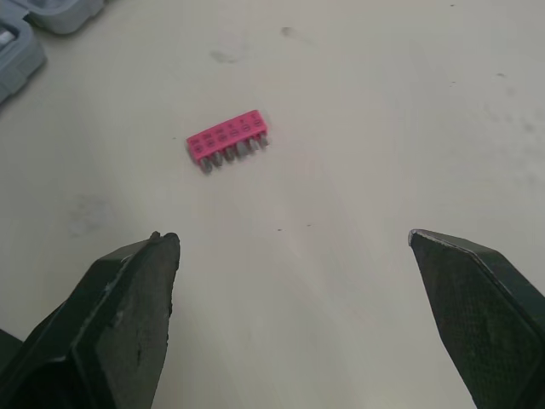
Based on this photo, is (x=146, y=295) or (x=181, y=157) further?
(x=181, y=157)

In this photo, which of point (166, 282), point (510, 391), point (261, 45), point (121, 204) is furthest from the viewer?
point (261, 45)

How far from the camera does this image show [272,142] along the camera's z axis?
0.20 meters

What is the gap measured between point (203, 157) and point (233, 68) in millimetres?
68

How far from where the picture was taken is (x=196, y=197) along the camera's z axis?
185mm

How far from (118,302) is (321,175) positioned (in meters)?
0.14

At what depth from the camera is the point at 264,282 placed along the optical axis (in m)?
0.17

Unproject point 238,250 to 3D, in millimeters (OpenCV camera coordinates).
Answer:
(-18, 23, 176)

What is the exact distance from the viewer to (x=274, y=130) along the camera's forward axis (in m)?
0.20

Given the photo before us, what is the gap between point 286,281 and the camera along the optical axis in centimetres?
17.0

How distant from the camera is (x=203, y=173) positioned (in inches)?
7.45

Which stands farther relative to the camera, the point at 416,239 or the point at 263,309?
the point at 263,309

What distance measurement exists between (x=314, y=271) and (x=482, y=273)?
4.27 inches

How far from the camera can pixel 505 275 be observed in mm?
64

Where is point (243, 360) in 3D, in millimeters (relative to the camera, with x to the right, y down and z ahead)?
(-14, 71, 154)

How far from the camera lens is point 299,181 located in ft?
0.62

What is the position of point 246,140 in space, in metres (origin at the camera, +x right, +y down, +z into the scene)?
(-0.015, -0.037, 0.191)

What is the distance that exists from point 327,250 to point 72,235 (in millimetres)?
135

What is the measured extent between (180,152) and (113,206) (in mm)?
47

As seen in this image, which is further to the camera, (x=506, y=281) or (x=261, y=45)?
(x=261, y=45)

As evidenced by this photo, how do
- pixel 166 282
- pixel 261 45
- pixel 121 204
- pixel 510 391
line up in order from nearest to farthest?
pixel 510 391 → pixel 166 282 → pixel 121 204 → pixel 261 45

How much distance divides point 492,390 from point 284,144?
0.507 ft

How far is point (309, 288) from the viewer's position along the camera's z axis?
168 mm
